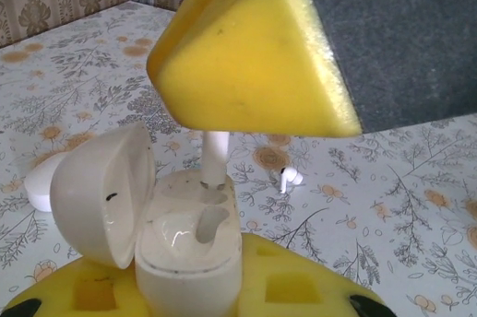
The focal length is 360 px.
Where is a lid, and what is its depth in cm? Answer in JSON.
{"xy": [102, 184], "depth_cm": 6.1}
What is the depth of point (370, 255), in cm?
29.0
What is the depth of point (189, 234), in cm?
6.8
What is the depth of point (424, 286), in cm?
27.0
